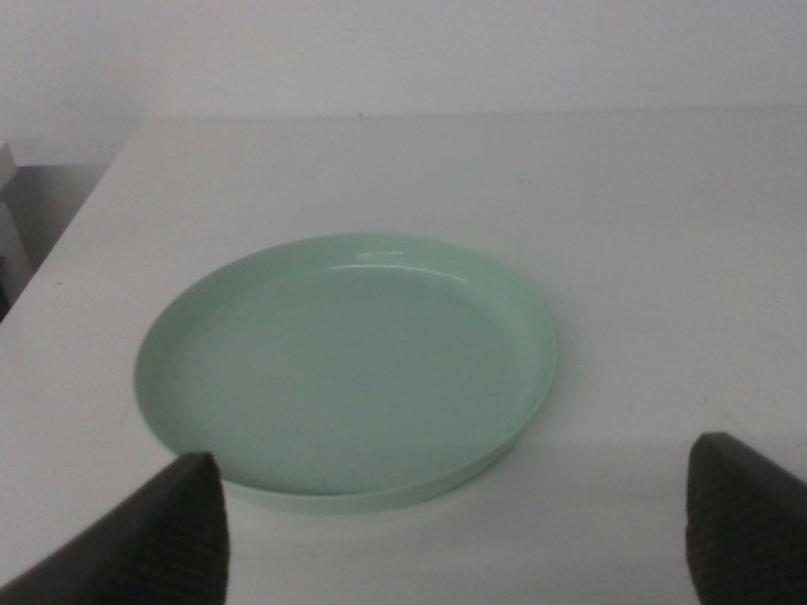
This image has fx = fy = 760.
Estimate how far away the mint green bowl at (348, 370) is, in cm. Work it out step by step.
Actual size ≈ 17.6 cm
Edge pixels: (135, 373), (553, 373)
Size in the image = 553 − 135 = 418 px
Depth = focal length × actual size ÷ size in the image = 760 × 17.6 ÷ 418 = 32.0 cm
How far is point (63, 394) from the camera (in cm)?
33.6
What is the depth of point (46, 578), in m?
0.081
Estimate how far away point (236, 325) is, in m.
0.373
